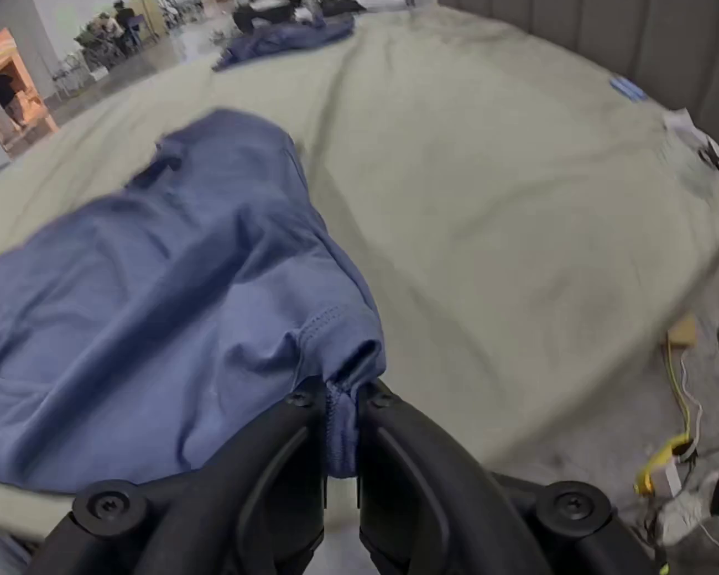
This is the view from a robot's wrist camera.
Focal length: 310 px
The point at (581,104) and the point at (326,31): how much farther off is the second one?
Around 0.22 meters, I think.
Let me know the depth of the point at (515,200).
Looks like 0.25 meters.
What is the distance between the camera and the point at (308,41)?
Approximately 0.55 meters.
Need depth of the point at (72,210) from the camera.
It's roughly 0.31 meters from the lens.
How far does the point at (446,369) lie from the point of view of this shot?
I'd say 0.18 meters.
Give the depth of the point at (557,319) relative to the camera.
About 0.19 meters.
